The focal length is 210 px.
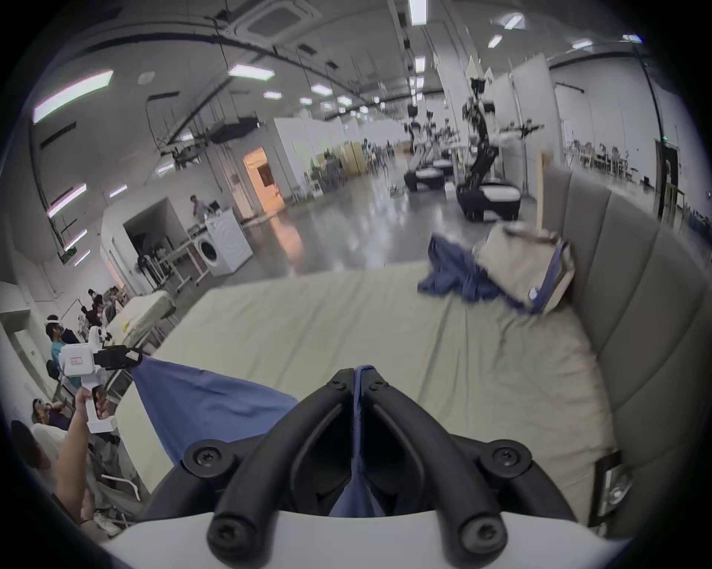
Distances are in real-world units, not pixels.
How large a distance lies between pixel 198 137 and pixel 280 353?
8383mm

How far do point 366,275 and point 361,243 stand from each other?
154.1 centimetres

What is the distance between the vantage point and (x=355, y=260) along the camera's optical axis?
80.74 inches

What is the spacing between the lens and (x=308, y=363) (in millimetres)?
576

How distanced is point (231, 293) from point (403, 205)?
2.762 metres

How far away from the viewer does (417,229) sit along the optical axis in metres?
2.255

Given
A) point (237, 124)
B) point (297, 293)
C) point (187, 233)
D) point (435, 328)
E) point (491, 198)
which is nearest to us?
point (435, 328)

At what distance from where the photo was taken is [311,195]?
19.945 ft

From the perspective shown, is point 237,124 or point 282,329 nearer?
point 282,329

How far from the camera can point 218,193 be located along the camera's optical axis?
642.3 cm

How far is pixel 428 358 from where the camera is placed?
1.567 feet

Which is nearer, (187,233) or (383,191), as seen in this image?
(383,191)

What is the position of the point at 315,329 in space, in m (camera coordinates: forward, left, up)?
(0.685, 0.134, -0.151)

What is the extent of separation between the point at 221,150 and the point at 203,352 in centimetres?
813.6

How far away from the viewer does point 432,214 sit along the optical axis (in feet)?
8.120

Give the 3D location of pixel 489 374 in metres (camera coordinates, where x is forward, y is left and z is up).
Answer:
(0.383, -0.299, -0.202)

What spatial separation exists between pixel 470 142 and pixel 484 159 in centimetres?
119.1

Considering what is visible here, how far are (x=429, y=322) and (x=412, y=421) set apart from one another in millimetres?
537

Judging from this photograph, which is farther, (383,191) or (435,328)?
(383,191)

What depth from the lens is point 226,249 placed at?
2698mm

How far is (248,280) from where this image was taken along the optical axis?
8.066ft

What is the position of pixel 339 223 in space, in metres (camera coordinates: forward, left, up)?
(3.181, 0.249, 0.949)

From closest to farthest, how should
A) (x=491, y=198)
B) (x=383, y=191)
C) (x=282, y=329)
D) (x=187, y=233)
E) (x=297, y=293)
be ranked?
(x=282, y=329), (x=297, y=293), (x=491, y=198), (x=383, y=191), (x=187, y=233)
